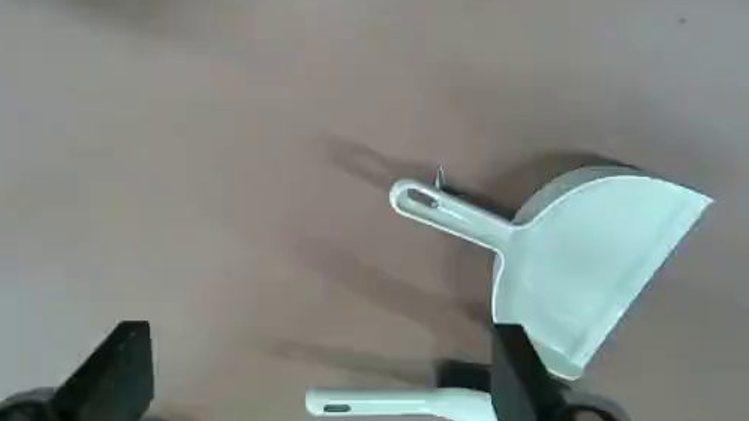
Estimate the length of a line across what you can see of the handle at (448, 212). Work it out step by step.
Real size ≈ 11.8 cm
Endpoints: (392, 190), (507, 236)
Size in the image = √((507 - 392)² + (236 - 190)²) = 124 px
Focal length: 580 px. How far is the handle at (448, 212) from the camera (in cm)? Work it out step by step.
Distance from the camera = focal length · real size / size in the image = 580 · 11.8 / 124 = 55.2 cm
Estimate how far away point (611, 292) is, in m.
0.581
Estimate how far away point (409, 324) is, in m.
0.624
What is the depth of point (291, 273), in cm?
61.9
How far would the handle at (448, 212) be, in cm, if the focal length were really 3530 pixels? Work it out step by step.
Distance from the camera = focal length · real size / size in the image = 3530 · 11.8 / 124 = 335.9 cm
